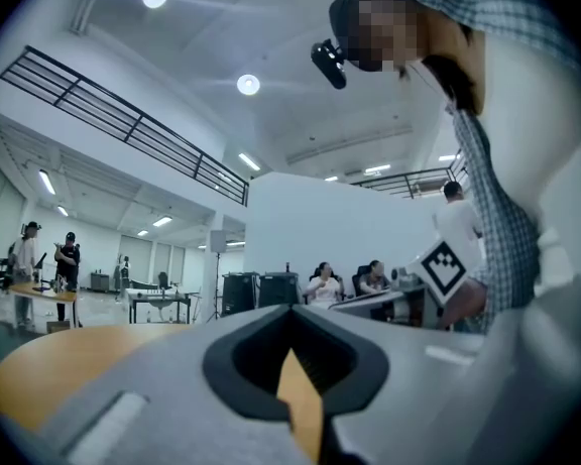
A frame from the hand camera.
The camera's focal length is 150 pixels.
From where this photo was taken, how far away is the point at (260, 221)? Estimated at 3.20m.
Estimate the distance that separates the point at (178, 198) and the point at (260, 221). They're about 1.66m apart.
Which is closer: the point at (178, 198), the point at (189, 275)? The point at (178, 198), I think.
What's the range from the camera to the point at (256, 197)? The point at (256, 197) sits about 3.40m away.
